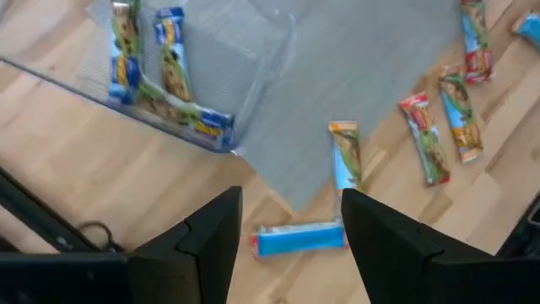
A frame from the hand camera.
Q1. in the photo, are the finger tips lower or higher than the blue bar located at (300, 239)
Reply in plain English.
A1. In the photo, the finger tips appear higher than the blue bar located at (300, 239).

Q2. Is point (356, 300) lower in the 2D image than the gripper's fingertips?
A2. Yes.

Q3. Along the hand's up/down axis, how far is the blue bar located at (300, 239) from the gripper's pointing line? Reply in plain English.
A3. For the arm to point straight at the blue bar located at (300, 239), its up/down shift in the gripper's own frame is 6.5 in down.

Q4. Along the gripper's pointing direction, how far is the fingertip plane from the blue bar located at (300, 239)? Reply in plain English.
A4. Depth-wise, along the approach, the blue bar located at (300, 239) lies in front of the fingers by 7.6 in.

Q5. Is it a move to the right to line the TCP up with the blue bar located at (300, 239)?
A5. yes

